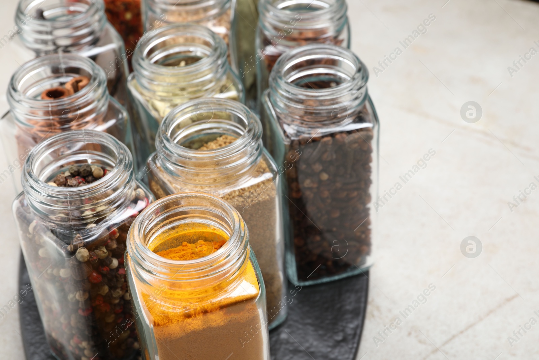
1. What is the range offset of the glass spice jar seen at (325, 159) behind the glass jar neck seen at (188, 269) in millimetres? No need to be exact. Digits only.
67
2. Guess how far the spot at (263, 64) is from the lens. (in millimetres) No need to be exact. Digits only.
422
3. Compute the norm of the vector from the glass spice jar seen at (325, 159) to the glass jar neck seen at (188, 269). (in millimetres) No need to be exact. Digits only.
92
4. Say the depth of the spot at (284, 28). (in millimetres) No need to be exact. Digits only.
412
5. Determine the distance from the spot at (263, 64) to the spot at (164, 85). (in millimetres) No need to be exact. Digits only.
58
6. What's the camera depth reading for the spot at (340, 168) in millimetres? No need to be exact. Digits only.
375
